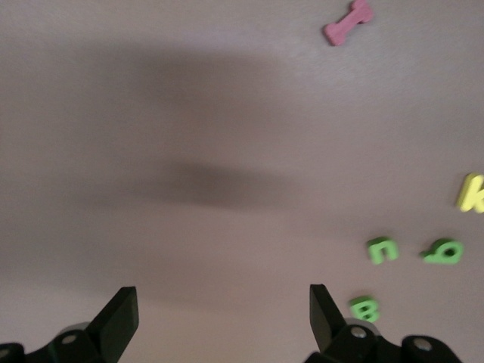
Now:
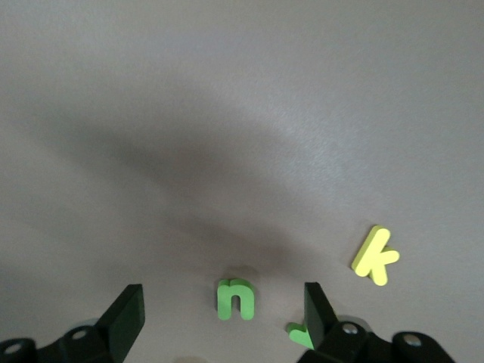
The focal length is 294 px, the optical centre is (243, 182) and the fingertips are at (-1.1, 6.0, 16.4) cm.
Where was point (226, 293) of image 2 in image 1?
[376, 248]
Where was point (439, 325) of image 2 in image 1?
out of view
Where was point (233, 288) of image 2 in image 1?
[380, 244]
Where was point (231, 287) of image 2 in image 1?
[379, 244]
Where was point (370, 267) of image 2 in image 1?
[472, 203]
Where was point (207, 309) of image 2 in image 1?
[364, 260]
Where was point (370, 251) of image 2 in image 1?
[469, 193]
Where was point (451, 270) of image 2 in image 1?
out of view
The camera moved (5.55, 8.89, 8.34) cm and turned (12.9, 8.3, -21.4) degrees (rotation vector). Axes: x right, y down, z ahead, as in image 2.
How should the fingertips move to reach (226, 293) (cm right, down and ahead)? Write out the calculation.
In image 1: (376, 248)
Lens distortion: small
Without the rotation = (376, 248) rotated by (-12.9, -8.3, 21.4) degrees = (292, 356)
Disparity in x = 292 - 226 = 66 px
Pixels from centre = 292 - 243 = 49 px
Depth = (focal length * move right - pixels from centre * move ahead) / disparity = (294 * 5.55 - 49 * 8.34) / 66 = (1631.7 - 408.66) / 66 = 1223.04 / 66 = 18.5 cm
Right of the camera = (x - centre x) * depth / focal length = (226 - 243) * 18.5 / 294 = -1.1 cm
Down from the camera = (y - centre y) * depth / focal length = (293 - 182) * 18.5 / 294 = 7.0 cm
From the fingertips = (right, down, depth) - fingertips = (-1.1, 7.0, 18.5) - (-1.1, 6.0, 16.4) = (0.0, 1.0, 2.1) cm
Between the fingers? no
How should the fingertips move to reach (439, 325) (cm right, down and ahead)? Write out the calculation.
In image 1: out of view, so can't triangulate
Depth: about 19.2 cm
Right of the camera: about 12.9 cm
Down from the camera: about 9.5 cm
From the fingertips = (right, down, depth) - fingertips = (12.9, 9.5, 19.2) - (-1.1, 6.0, 16.4) = (14.0, 3.5, 2.8) cm
Between the fingers? no
